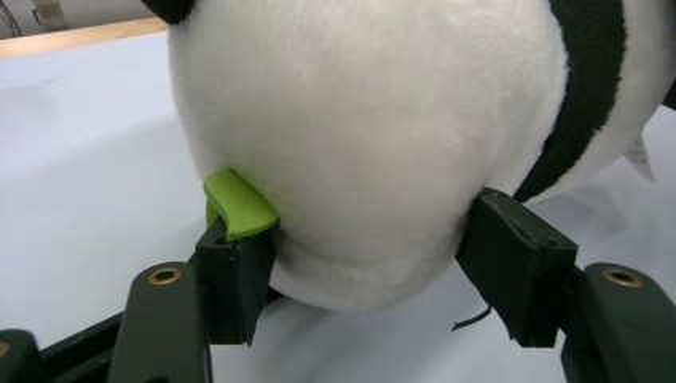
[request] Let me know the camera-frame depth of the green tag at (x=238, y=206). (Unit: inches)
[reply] 3.2
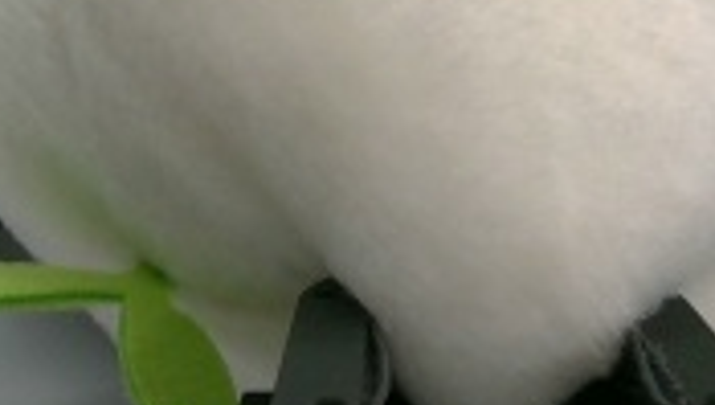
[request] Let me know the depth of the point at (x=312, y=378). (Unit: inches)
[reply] 3.1
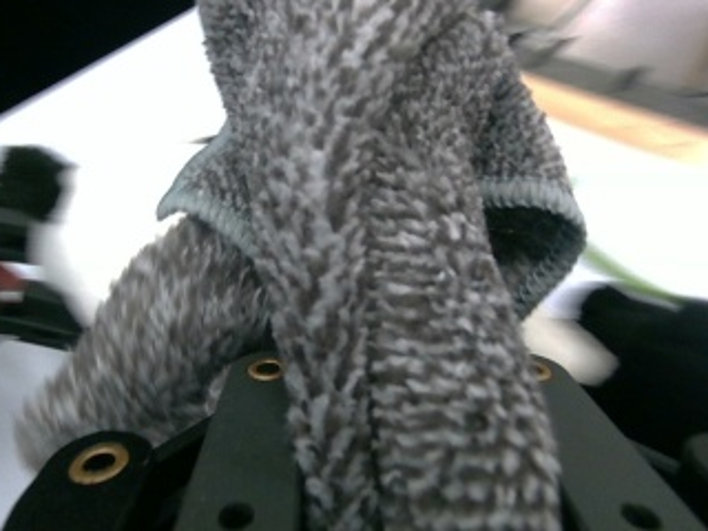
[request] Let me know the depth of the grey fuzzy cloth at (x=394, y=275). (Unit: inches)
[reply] 2.6
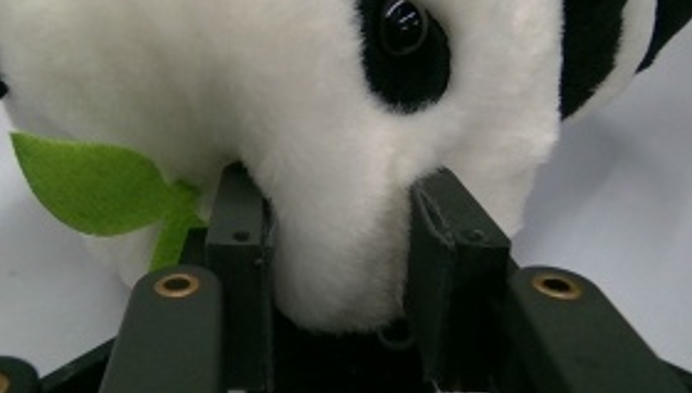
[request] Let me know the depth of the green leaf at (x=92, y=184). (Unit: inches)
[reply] 4.2
